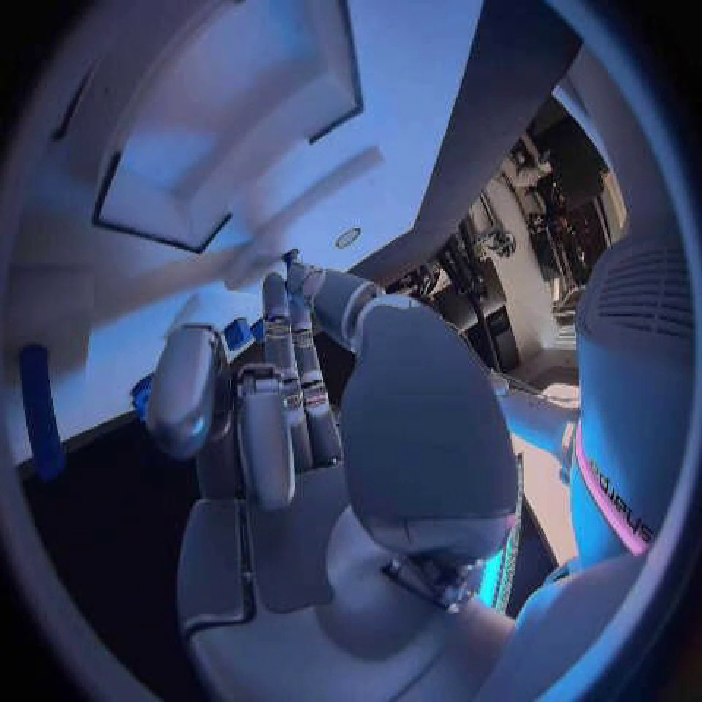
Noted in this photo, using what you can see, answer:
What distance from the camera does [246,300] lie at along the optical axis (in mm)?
153

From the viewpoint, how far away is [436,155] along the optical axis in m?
0.109

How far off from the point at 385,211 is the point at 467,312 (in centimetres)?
144.2

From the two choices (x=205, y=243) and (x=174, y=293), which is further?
(x=174, y=293)

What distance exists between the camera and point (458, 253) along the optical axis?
0.501 metres

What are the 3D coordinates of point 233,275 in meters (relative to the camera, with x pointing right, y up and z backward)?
(-0.074, 0.039, -0.113)

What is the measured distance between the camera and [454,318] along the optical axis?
1.328m

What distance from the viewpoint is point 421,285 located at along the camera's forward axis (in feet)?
4.589

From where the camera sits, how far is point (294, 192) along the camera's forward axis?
0.082 m

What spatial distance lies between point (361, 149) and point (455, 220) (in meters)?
0.316

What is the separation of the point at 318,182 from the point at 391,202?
86 mm

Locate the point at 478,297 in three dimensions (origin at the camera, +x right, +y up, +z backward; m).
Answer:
(0.417, 0.133, -0.532)

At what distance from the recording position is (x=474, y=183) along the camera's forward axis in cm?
18.2

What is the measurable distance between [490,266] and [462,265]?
1043 millimetres

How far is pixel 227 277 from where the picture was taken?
0.361 ft

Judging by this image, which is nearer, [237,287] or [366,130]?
[366,130]

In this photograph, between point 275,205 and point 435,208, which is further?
point 435,208

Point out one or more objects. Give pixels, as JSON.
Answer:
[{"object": "long blue bar", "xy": [41, 411]}]
